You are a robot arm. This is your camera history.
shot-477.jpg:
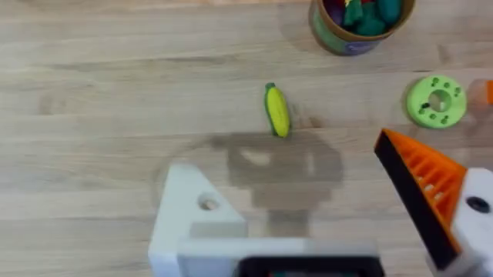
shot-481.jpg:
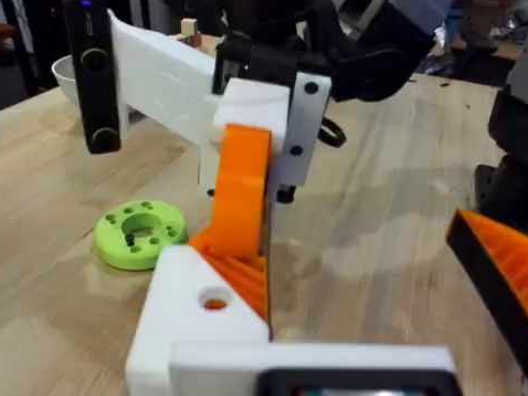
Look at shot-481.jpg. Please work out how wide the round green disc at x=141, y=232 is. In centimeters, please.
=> 8.7
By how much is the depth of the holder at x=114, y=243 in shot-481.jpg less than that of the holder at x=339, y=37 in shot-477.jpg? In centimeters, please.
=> 7.6
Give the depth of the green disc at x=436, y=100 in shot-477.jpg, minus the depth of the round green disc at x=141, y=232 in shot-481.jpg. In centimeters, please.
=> 8.1
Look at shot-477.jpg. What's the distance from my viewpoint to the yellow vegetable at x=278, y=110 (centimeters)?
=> 47.5
